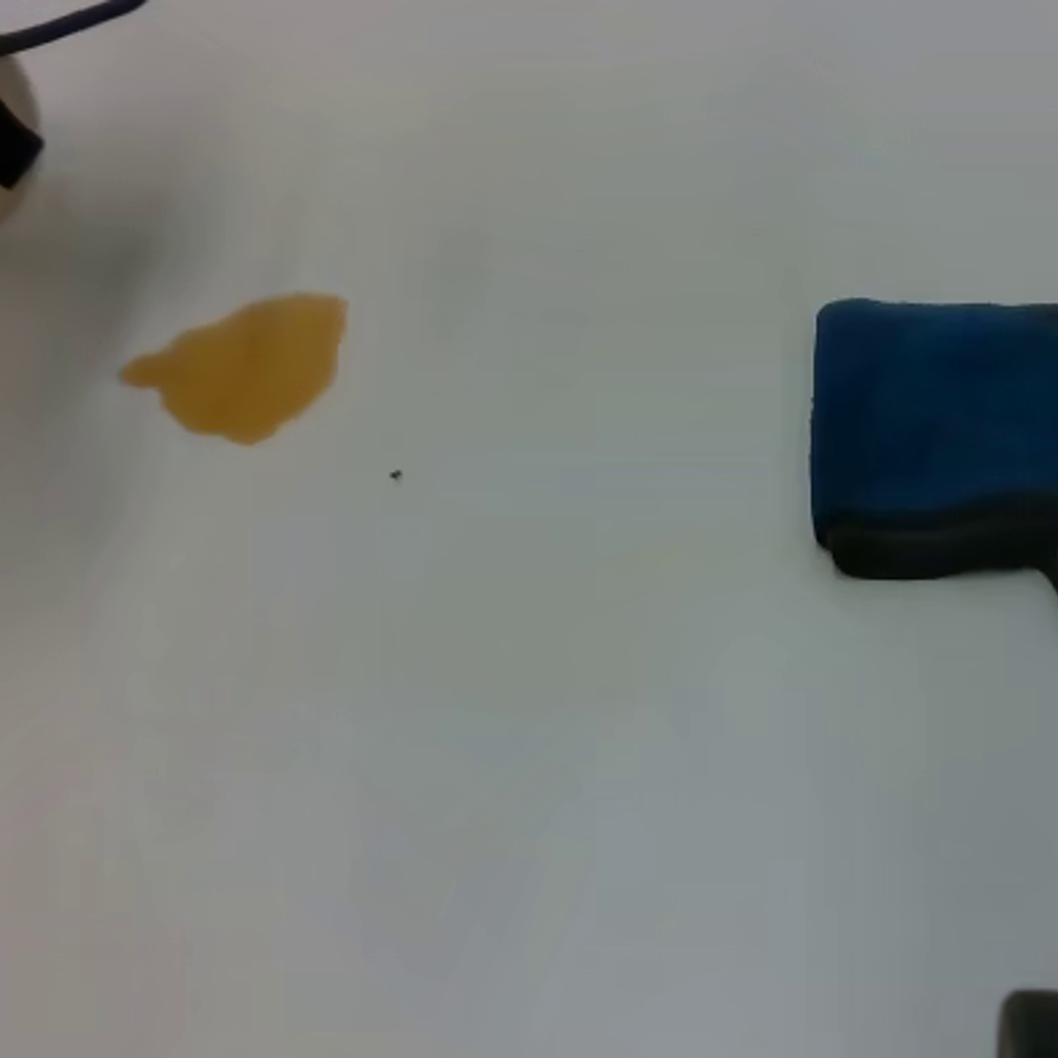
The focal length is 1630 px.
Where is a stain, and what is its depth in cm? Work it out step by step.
Position in the image: (240, 377)
Edges: (169, 410), (343, 336)
Size in the image = √((343 − 169)² + (410 − 336)²) = 189 px
Real size ≈ 6.9 cm
Distance from the camera = focal length × real size / size in the image = 1630 × 6.9 / 189 = 59.5 cm
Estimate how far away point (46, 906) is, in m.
0.511
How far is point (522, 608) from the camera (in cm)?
56.4
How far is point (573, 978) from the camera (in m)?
0.495
